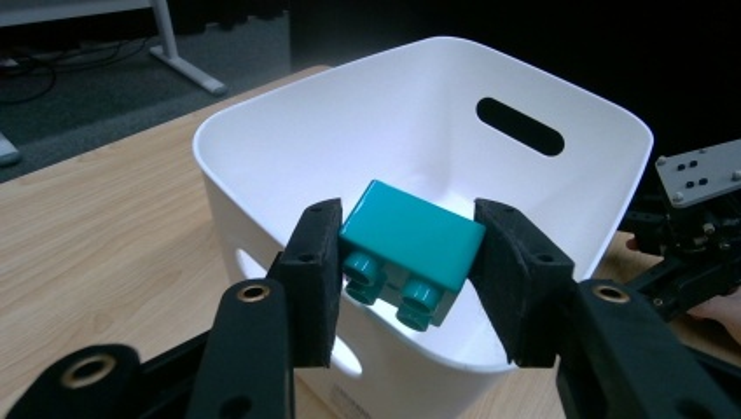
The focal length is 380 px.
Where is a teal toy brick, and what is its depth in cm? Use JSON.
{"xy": [409, 243], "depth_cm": 9.0}
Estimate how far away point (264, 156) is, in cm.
23.2
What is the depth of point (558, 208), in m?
0.323
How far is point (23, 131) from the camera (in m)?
1.270
